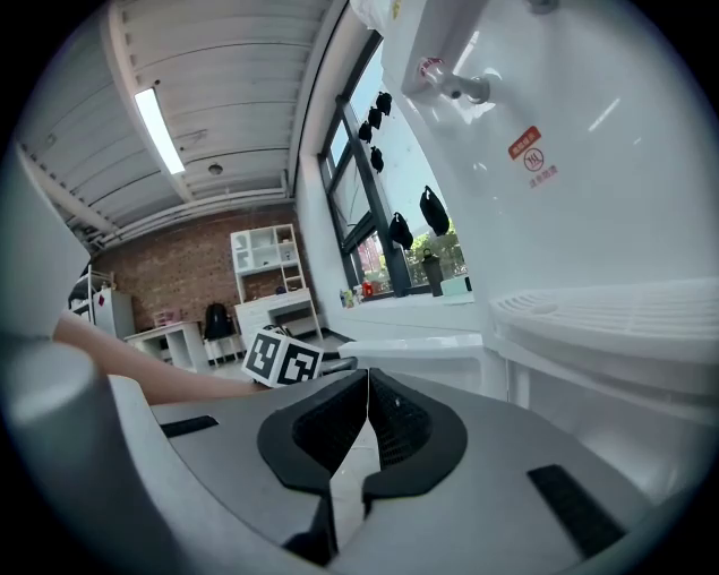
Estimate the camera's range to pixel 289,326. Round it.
2.7 m.

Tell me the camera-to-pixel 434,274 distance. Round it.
0.8 m.

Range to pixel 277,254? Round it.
2.6 m.

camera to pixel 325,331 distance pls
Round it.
2.7 m.

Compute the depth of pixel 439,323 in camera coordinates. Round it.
0.6 m.

